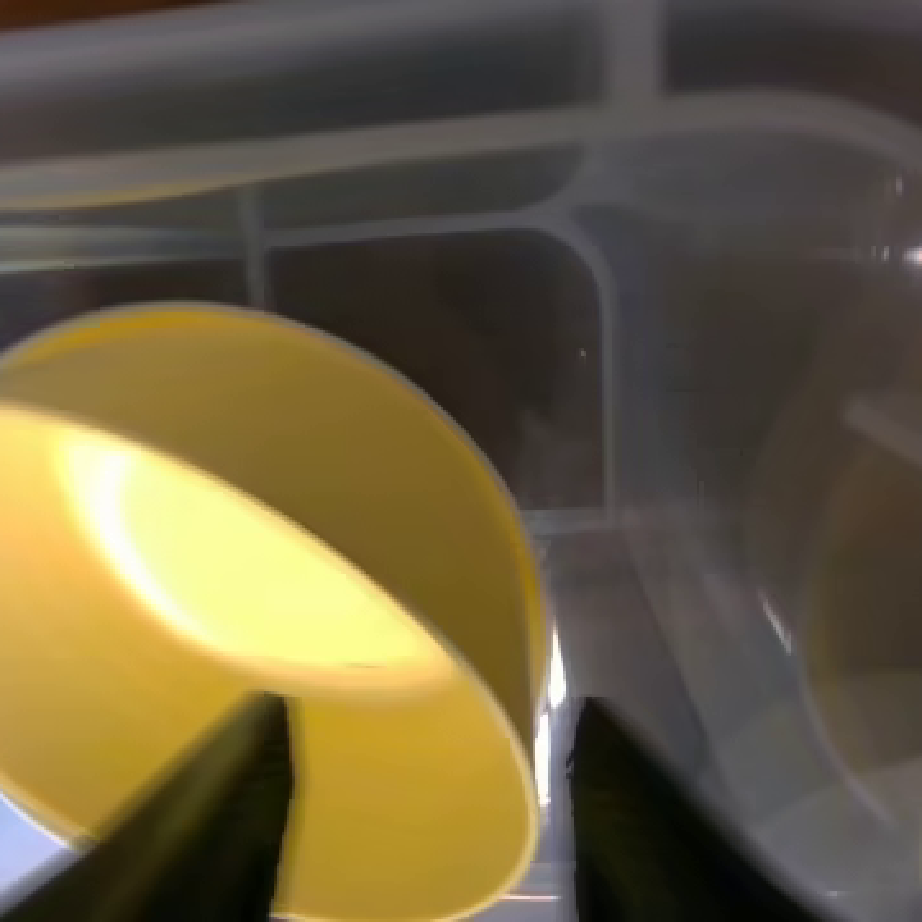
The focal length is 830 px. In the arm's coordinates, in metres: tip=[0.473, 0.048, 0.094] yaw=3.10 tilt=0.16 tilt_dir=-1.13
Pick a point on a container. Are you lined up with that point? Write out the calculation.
Container: at (767, 247)
Going straight down, the gripper lands at: (456, 486)
Error right in the picture ~ 0.063 m
Error up in the picture ~ 0.055 m
Picture right, in the arm's axes = (cos(yaw), sin(yaw)) = (cos(3.10), sin(3.10)) = (-0.999, 0.042)
Picture up, in the arm's axes = (-sin(yaw), cos(yaw)) = (-0.042, -0.999)
Move = error right * picture right + error up * picture up = 0.063 * (-0.999, 0.042) + 0.055 * (-0.042, -0.999) = (-0.065, -0.052) m
Target = tip + move = (0.473, 0.048) + (-0.065, -0.052) = (0.408, -0.004) m
Distance to move = sqrt((-0.065)**2 + (-0.052)**2) = 0.083 m
Lined up (within 0.02 m)? 0.083 >= 0.02, so no
